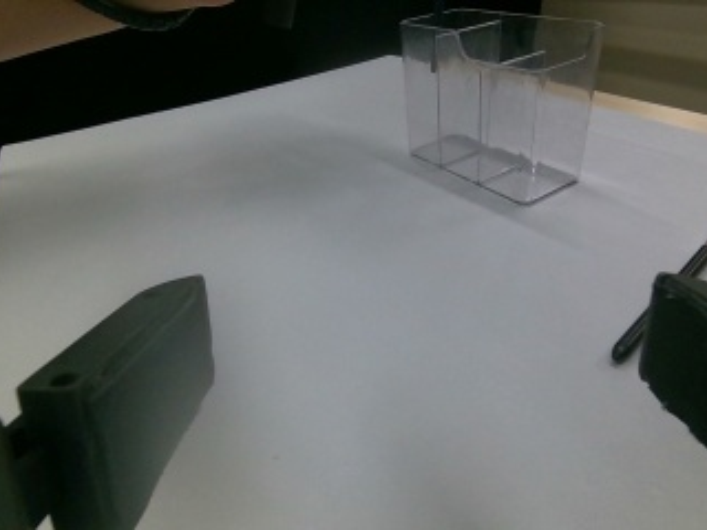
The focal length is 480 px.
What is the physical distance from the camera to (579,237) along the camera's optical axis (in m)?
0.268

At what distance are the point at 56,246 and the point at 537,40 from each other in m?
0.349

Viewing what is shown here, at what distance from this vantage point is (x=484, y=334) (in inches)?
8.51

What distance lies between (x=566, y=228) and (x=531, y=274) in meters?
0.053

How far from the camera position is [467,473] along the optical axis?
163 millimetres

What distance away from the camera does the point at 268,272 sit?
27.8cm

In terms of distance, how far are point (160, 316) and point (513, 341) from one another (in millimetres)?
169

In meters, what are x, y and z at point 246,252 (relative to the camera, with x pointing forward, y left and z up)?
(0.299, 0.065, 0.008)

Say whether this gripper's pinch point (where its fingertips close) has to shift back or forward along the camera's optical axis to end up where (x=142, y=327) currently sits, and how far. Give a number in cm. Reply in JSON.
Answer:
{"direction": "back", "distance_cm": 3.8}

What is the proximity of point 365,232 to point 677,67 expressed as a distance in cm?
144.3

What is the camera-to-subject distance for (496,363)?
0.659 ft

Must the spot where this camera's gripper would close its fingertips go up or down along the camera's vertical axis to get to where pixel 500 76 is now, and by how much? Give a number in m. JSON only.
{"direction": "up", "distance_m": 0.117}

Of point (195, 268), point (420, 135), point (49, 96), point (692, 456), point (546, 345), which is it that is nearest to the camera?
point (692, 456)

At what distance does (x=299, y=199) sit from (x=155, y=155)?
0.185 m

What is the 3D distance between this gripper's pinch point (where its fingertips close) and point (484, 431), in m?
0.091

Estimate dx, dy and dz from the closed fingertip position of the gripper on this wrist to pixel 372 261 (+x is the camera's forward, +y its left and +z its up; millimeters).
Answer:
(163, 5, 8)

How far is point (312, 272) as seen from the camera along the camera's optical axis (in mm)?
273

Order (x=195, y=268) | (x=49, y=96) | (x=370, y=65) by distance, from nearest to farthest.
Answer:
1. (x=195, y=268)
2. (x=370, y=65)
3. (x=49, y=96)

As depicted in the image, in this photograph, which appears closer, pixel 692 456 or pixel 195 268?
pixel 692 456

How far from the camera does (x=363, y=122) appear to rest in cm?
46.7

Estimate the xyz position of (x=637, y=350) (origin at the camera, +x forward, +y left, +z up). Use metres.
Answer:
(0.196, -0.120, -0.036)

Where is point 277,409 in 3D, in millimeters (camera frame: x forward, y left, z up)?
(198, 31, -59)

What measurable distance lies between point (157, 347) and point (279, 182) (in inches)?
12.31

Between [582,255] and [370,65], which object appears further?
[370,65]

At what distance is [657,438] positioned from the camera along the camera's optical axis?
0.162 m

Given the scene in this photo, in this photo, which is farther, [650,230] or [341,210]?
[341,210]

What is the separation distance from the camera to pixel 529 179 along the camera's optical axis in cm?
29.3
